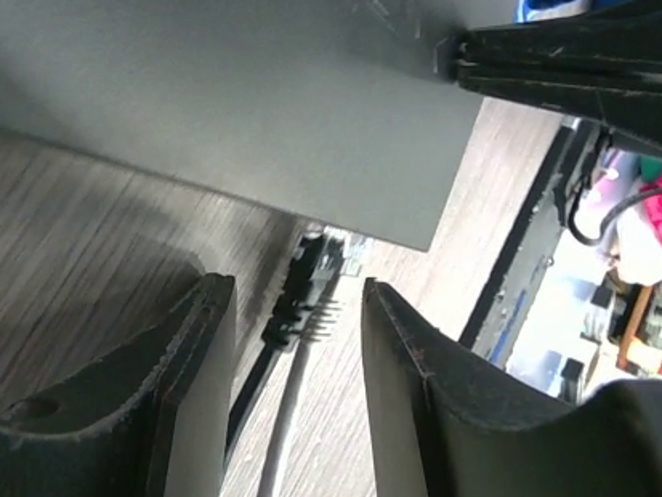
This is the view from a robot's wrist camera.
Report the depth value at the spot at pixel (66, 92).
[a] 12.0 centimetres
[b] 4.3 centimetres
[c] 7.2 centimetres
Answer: c
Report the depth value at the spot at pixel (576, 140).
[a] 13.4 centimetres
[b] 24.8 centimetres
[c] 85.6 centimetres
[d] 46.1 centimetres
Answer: d
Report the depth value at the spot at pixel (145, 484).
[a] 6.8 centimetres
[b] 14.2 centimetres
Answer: a
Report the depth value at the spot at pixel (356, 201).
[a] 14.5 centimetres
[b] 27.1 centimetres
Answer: a
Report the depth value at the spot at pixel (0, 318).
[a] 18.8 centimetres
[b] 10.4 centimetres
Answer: b
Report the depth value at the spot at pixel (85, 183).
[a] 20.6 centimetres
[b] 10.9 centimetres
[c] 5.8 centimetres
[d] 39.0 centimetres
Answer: b
